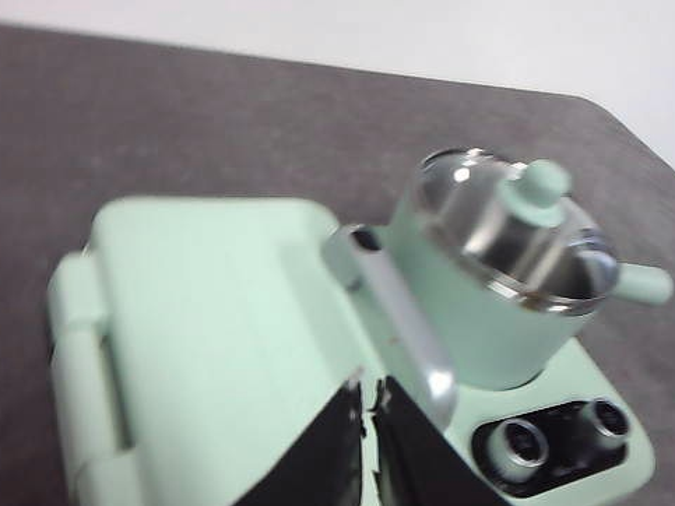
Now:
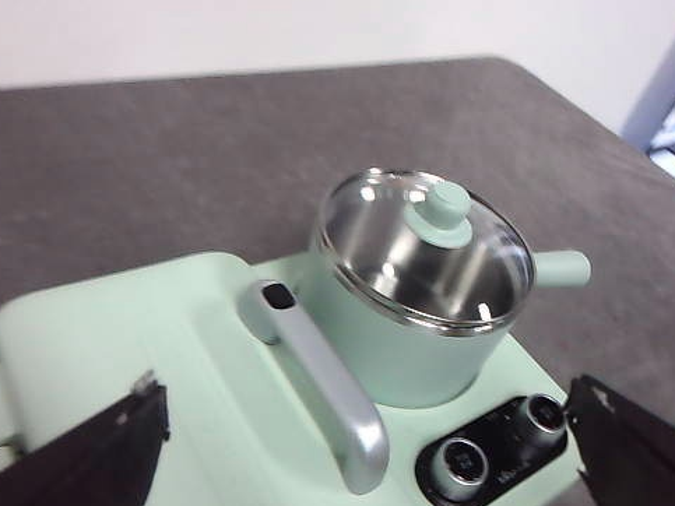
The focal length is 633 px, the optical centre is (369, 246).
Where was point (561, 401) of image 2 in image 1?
[626, 412]
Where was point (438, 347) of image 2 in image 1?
[515, 319]
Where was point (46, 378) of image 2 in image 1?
[139, 273]
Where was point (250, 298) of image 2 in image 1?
[336, 243]
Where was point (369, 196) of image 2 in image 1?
[463, 176]
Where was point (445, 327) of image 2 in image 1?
[526, 297]
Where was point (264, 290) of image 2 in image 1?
[352, 234]
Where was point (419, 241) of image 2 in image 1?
[509, 218]
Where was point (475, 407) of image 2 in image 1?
[536, 401]
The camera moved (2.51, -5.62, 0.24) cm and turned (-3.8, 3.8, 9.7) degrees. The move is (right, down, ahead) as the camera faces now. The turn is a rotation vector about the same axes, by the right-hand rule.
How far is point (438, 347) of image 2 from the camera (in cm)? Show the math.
Same point in image 1: (515, 319)
Lens distortion: small
Corrected for the turn = (515, 319) rotated by (3.8, -3.8, -9.7) degrees = (478, 255)
Disparity in y = 255 - 347 = -92 px
Pixels from centre = 255 - 246 = 9 px
Depth = (focal length × move down - pixels from centre × move ahead) / disparity = (633 × (-5.62) - 9 × 0.24) / (-92) = (-3557.46 - 2.16) / (-92) = -3559.62 / (-92) = 38.7 cm
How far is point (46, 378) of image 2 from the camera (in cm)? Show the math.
Same point in image 1: (139, 273)
Lens distortion: small
Corrected for the turn = (139, 273) rotated by (3.8, -3.8, -9.7) degrees = (96, 274)
Disparity in y = 274 - 378 = -104 px
Pixels from centre = 274 - 246 = 28 px
Depth = (focal length × move down - pixels from centre × move ahead) / disparity = (633 × (-5.62) - 28 × 0.24) / (-104) = (-3557.46 - 6.72) / (-104) = -3564.18 / (-104) = 34.3 cm
